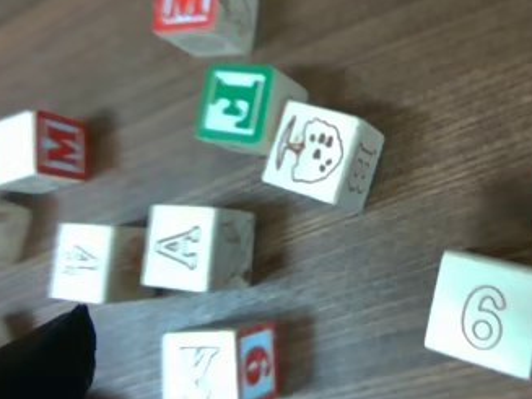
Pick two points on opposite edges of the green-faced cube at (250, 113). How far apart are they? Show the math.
Actual size ≈ 3.2 cm
Edge pixels: (242, 150), (261, 66)
Size in the image = √((261 - 242)² + (150 - 66)²) = 86 px
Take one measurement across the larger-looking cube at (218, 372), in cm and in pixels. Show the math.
Actual size ≈ 4.1 cm
Edge pixels: (163, 376), (276, 369)
Size in the image = √((276 - 163)² + (376 - 369)²) = 113 px
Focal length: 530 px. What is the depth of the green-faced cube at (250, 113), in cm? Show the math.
Depth = focal length · actual size / size in the image = 530 · 3.2 / 86 = 19.7 cm
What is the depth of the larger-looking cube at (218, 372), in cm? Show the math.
Depth = focal length · actual size / size in the image = 530 · 4.1 / 113 = 19.2 cm
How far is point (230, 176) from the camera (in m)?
0.229
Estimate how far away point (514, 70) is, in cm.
19.3
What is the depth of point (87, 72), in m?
0.273
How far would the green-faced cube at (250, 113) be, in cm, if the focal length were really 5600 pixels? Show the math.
Depth = focal length · actual size / size in the image = 5600 · 3.2 / 86 = 208.4 cm
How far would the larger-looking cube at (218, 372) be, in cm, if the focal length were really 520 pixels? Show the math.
Depth = focal length · actual size / size in the image = 520 · 4.1 / 113 = 18.9 cm
